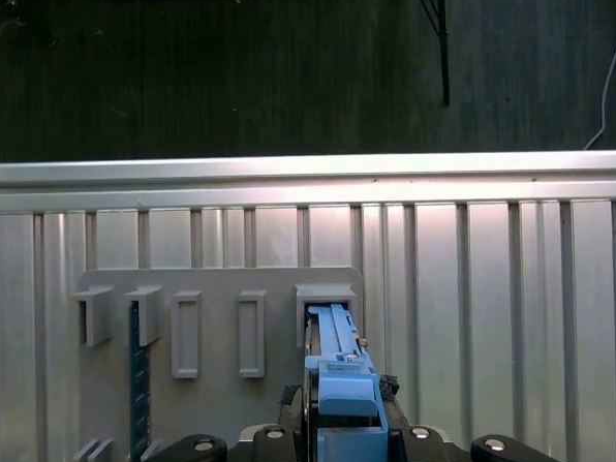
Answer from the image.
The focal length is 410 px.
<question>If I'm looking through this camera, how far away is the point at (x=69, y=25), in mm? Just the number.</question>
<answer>1123</answer>
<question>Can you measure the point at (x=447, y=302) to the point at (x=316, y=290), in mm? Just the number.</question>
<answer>103</answer>
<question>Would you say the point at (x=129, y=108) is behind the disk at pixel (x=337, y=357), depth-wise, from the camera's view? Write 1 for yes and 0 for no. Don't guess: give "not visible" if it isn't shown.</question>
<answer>not visible</answer>
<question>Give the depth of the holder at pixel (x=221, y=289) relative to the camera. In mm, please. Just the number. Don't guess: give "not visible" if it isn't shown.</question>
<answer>294</answer>
